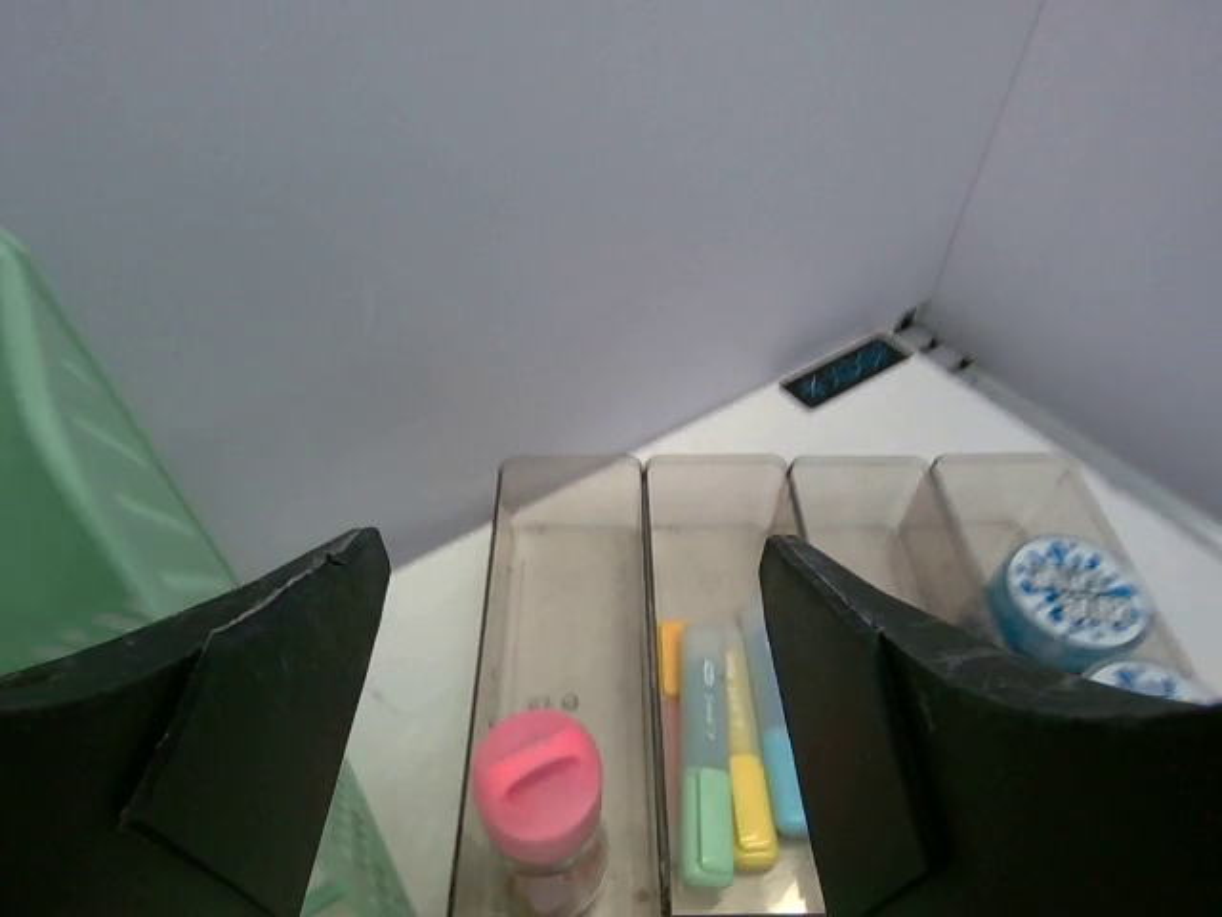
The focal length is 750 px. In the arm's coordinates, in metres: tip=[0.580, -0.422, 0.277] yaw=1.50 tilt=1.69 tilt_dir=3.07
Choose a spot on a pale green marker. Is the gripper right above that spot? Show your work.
Pale green marker: pixel (707, 851)
Spot straight below the gripper: (578, 790)
Error right in the image: about 0.050 m
Error up in the image: about 0.013 m, after correcting for the viewing angle (in raw pixels, the point is below the landing spot)
Image right, in the arm's axes = (cos(yaw), sin(yaw)) = (cos(1.50), sin(1.50)) = (0.071, 0.997)
Image up, in the arm's axes = (-sin(yaw), cos(yaw)) = (-0.997, 0.071)
Move = error right * image right + error up * image up = 0.050 * (0.071, 0.997) + 0.013 * (-0.997, 0.071) = (-0.009, 0.051) m
Goal = tip + move = (0.580, -0.422) + (-0.009, 0.051) = (0.571, -0.371) m
Length of the move = sqrt((-0.009)^2 + 0.051^2) = 0.052 m
Lined up (within 0.02 m)? 0.052 >= 0.02, so no
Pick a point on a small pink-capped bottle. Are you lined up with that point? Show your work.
Small pink-capped bottle: pixel (537, 768)
Spot straight below the gripper: (578, 790)
Error right in the image: about -0.012 m
Error up in the image: about 0.004 m
Image right, in the arm's axes = (cos(yaw), sin(yaw)) = (cos(1.50), sin(1.50)) = (0.071, 0.997)
Image up, in the arm's axes = (-sin(yaw), cos(yaw)) = (-0.997, 0.071)
Move = error right * image right + error up * image up = -0.012 * (0.071, 0.997) + 0.004 * (-0.997, 0.071) = (-0.005, -0.012) m
Goal = tip + move = (0.580, -0.422) + (-0.005, -0.012) = (0.575, -0.434) m
Length of the move = sqrt((-0.005)^2 + (-0.012)^2) = 0.013 m
Lined up (within 0.02 m)? 0.013 < 0.02, so yes
